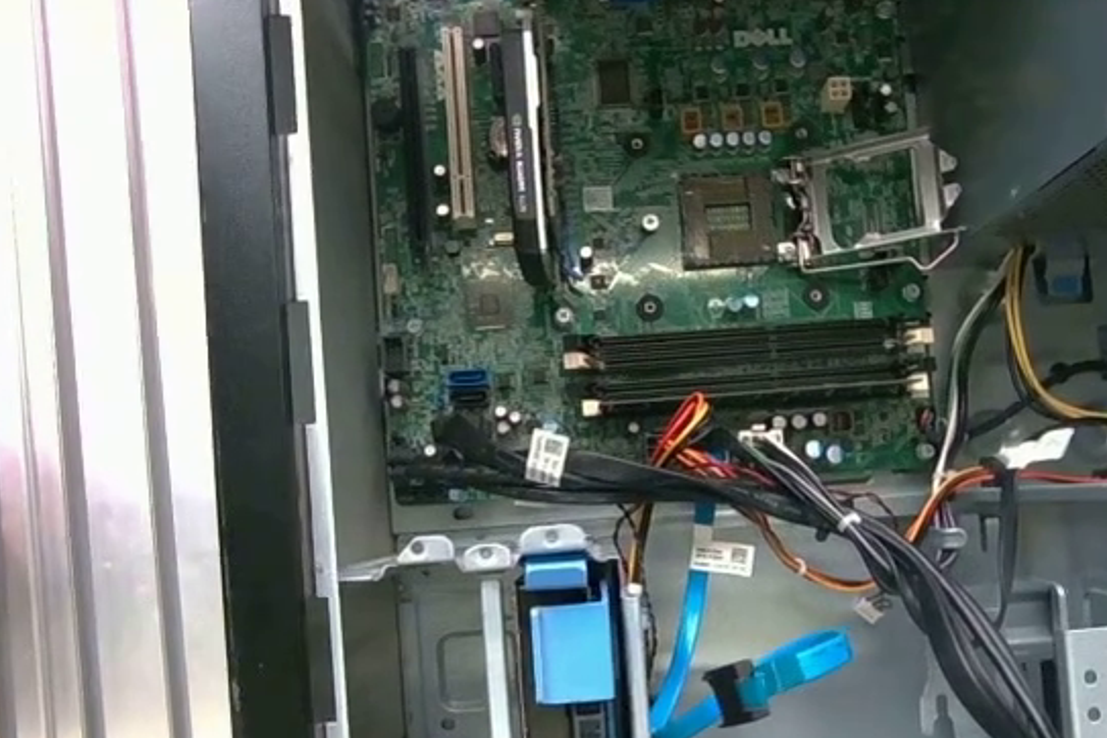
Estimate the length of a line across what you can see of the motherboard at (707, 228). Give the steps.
True size ≈ 24.1 cm
Edges: (378, 228), (924, 228)
Size in pixels = 924 - 378 = 546 px
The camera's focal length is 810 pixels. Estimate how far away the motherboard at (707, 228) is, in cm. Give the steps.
Depth = focal length · true size / size in pixels = 810 · 24.1 / 546 = 35.8 cm
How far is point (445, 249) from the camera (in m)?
0.357
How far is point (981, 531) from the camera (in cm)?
32.7
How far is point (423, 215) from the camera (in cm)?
35.5
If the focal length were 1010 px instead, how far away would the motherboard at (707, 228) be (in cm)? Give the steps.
Depth = focal length · true size / size in pixels = 1010 · 24.1 / 546 = 44.6 cm
